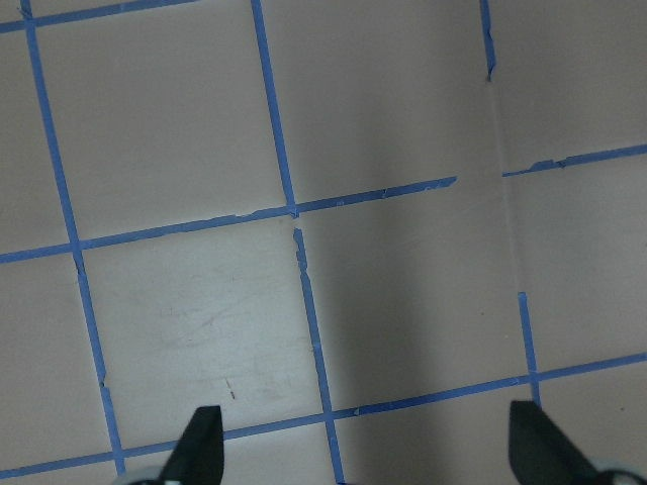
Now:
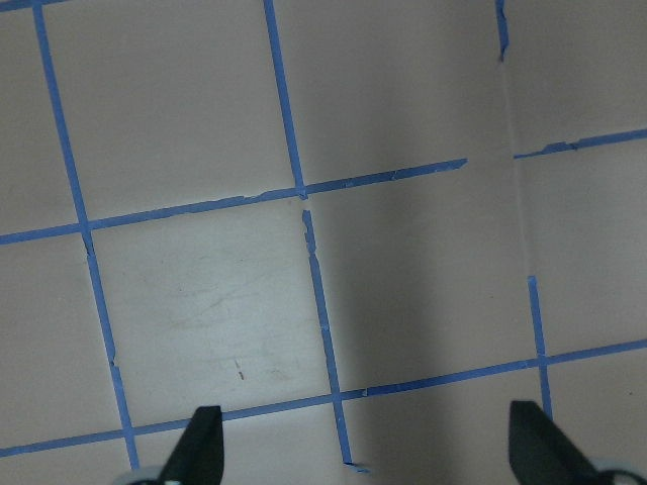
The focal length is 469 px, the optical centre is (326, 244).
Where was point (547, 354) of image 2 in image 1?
[538, 370]
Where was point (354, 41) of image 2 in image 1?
[344, 63]
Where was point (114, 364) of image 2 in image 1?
[104, 385]
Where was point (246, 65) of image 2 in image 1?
[237, 86]
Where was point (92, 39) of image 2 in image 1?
[85, 61]
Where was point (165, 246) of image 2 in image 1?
[156, 265]
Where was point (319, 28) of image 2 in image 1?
[310, 50]
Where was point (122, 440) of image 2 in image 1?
[112, 462]
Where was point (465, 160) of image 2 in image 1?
[455, 178]
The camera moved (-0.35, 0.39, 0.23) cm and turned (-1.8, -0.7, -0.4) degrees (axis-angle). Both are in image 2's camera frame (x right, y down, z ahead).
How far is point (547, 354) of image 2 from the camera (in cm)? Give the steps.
Match in image 1: (538, 370)
Lens distortion: small
With the camera's turn undone = (538, 370) rotated by (1.8, 0.7, 0.4) degrees = (542, 356)
Parallax in x = 542 - 547 = -5 px, too small to triangulate
Depth ≈ 54.3 cm
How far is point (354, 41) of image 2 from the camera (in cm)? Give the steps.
Match in image 1: (344, 63)
Lens distortion: small
With the camera's turn undone = (344, 63) rotated by (1.8, 0.7, 0.4) degrees = (351, 46)
Parallax in y = 46 - 41 = 5 px, too small to triangulate
Depth ≈ 50.4 cm
